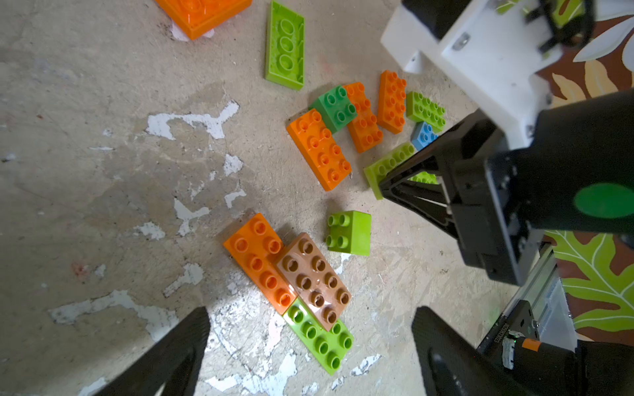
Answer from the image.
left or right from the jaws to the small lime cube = right
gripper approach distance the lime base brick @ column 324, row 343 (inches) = 1.5
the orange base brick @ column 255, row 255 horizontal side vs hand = left
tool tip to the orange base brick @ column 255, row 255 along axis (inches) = 2.2
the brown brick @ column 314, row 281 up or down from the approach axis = down
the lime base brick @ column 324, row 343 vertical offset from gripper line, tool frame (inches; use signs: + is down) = 3.2
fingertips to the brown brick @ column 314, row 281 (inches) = 2.7
